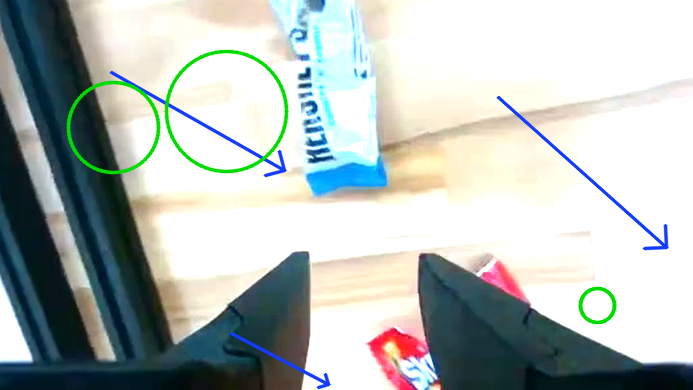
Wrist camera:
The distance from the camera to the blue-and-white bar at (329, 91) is 159 millimetres.
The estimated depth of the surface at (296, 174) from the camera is 190 millimetres.
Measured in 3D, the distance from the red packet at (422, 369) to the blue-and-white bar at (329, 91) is 120 millimetres.
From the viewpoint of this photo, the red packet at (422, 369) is 184 millimetres away.
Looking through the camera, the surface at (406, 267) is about 192 millimetres away.
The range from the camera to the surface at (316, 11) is 150 millimetres.
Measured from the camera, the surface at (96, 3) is 187 millimetres away.
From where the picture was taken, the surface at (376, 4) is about 167 millimetres away.
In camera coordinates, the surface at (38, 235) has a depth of 216 millimetres.
